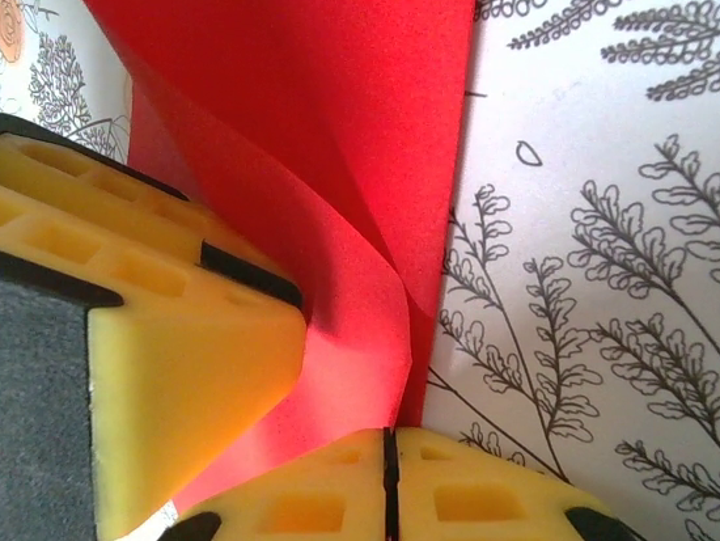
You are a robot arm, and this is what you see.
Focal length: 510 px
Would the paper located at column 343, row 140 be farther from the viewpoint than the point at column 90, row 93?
No.
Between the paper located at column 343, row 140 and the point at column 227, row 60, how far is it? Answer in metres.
0.033
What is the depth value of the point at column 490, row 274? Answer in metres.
0.075
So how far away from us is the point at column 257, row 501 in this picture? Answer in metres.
0.067
